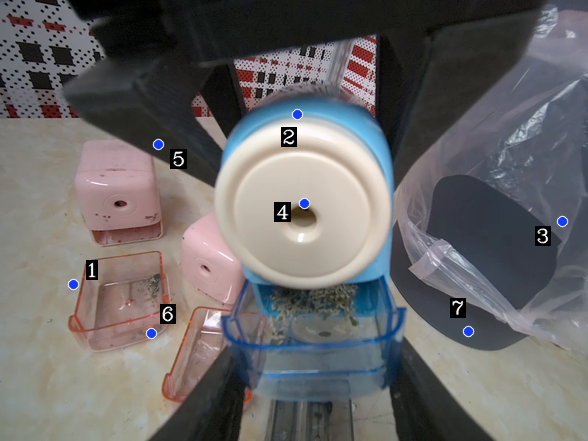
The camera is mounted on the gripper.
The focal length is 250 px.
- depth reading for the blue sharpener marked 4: 6.3 centimeters
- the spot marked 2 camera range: 6.3 centimeters
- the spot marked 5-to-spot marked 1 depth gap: 15.2 centimeters
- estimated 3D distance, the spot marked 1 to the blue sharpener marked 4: 25.4 centimeters
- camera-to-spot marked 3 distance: 14.6 centimeters
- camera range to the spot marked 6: 20.9 centimeters
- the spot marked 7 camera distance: 25.6 centimeters
